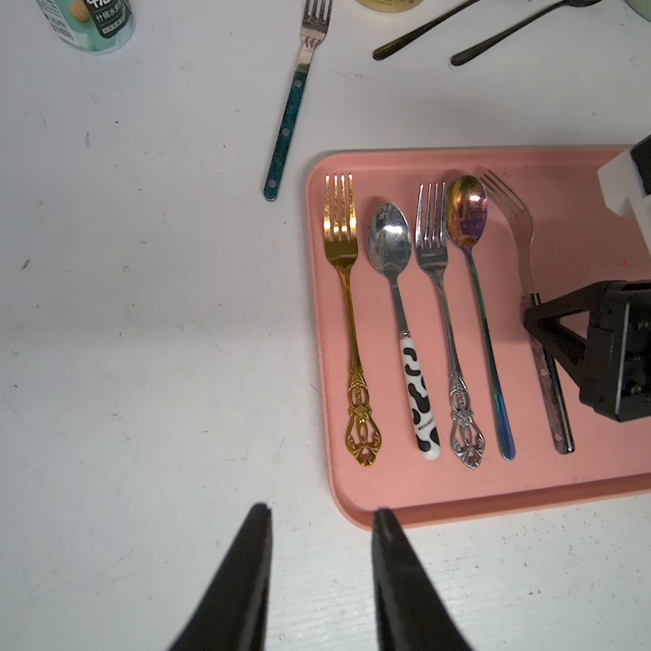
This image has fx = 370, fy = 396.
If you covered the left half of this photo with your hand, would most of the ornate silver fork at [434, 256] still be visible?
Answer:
yes
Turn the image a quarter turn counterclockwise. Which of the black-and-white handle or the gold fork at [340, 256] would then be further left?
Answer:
the gold fork
